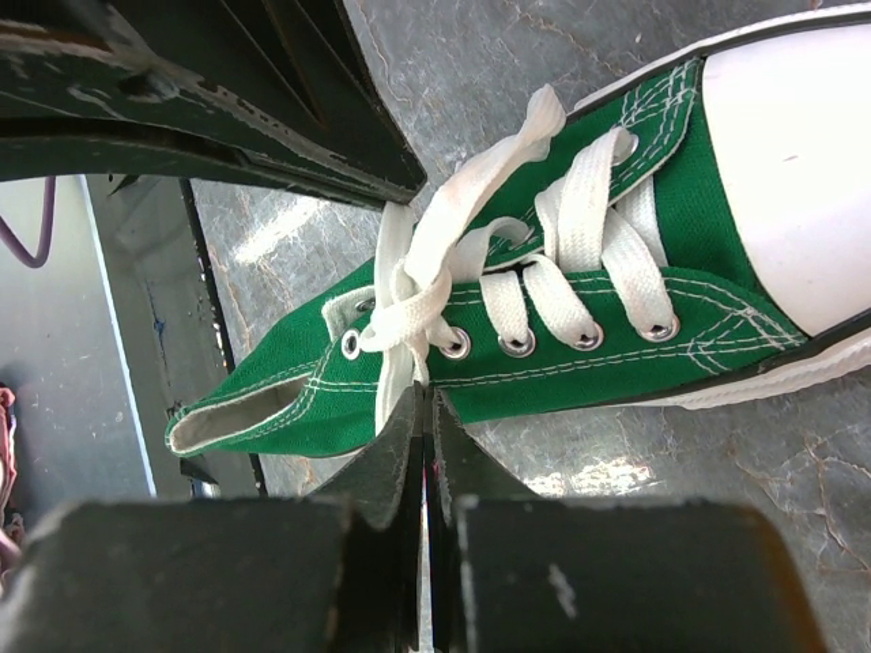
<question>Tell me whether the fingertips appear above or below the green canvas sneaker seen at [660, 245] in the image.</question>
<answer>below</answer>
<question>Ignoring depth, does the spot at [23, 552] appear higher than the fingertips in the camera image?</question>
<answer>no</answer>
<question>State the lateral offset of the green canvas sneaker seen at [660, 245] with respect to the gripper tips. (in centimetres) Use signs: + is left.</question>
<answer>-6</answer>
